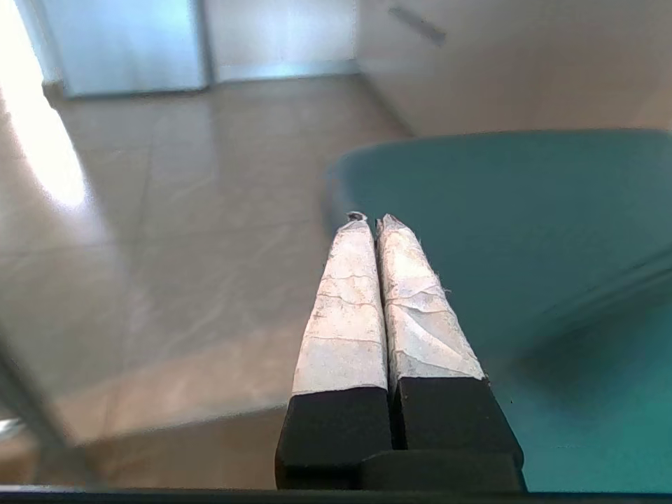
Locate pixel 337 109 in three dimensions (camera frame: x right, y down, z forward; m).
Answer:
(0.008, -0.636, 2.034)

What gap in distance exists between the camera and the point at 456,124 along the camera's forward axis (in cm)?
133.1

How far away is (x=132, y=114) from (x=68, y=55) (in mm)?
350

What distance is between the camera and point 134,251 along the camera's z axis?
1210mm

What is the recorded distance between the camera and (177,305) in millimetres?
1068

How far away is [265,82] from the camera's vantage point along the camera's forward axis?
2.232 metres

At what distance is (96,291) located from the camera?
108.7cm

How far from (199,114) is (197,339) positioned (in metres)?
1.227

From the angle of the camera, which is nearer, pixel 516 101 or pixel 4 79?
pixel 516 101

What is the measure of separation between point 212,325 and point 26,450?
15.99 inches

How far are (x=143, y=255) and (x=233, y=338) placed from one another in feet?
1.270

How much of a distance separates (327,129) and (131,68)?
894 millimetres

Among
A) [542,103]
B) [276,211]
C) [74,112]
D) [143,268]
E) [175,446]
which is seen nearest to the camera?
[175,446]

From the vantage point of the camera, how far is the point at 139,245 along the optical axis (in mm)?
1231

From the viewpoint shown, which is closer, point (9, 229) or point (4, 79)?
point (9, 229)

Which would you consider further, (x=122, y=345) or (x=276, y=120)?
(x=276, y=120)

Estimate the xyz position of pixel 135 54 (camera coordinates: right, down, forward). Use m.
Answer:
(-0.849, -0.834, 1.907)

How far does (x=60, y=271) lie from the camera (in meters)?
1.129

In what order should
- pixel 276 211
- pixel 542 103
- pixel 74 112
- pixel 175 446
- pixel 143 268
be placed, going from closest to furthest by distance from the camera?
pixel 175 446
pixel 542 103
pixel 143 268
pixel 276 211
pixel 74 112

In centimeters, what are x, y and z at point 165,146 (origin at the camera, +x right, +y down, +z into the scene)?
(-63.1, -38.9, 167.2)

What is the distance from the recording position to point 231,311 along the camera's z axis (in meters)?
1.063

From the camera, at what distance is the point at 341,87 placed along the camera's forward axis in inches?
88.58

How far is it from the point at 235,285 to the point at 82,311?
1.157ft
